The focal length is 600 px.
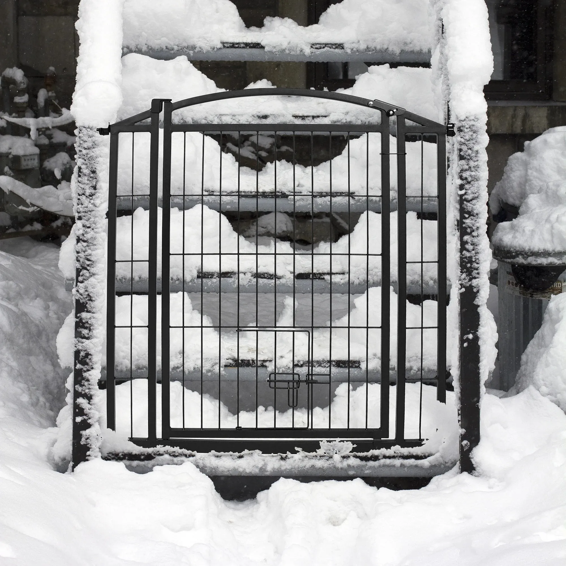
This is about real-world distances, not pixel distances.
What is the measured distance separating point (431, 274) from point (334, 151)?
3102mm

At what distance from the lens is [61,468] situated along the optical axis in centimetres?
292

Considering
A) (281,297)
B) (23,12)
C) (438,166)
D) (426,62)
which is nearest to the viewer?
(438,166)

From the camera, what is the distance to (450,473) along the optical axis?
2881 mm

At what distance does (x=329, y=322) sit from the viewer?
3.31 meters

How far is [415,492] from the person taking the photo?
2.75 m

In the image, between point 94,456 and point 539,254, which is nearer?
point 94,456

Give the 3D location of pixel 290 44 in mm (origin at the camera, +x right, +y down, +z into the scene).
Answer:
(44, -1337, 3373)

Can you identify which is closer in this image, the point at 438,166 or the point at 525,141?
the point at 438,166

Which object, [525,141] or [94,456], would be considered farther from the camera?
[525,141]

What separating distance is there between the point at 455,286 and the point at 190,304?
139 cm

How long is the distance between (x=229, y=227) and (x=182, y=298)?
1.79 feet

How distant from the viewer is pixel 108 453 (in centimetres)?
291

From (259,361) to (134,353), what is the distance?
65 centimetres

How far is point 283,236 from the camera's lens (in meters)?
6.03

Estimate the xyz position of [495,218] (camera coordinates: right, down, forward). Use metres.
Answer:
(1.77, -0.54, 5.02)

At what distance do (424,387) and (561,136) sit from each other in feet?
7.74

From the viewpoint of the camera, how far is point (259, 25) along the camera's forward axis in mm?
6086

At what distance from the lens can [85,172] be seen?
111 inches

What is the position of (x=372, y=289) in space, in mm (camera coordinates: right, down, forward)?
(469, 34, 3166)

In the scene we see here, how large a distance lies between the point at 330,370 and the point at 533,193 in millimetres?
2443

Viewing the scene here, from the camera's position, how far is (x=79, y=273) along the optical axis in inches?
112

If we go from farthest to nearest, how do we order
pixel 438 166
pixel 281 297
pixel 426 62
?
pixel 281 297 → pixel 426 62 → pixel 438 166
